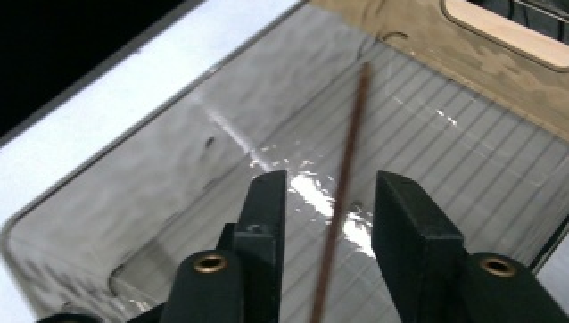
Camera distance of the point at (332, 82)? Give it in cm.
Approx. 26.5 cm.
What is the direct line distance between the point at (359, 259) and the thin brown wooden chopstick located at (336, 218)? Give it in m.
Approx. 0.026 m.
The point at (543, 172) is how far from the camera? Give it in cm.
Approx. 21.3 cm.
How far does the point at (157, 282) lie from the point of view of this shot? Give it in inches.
Approx. 8.4 in.
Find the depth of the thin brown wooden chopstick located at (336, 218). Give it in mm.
Approx. 216 mm.
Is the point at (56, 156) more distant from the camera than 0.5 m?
No.
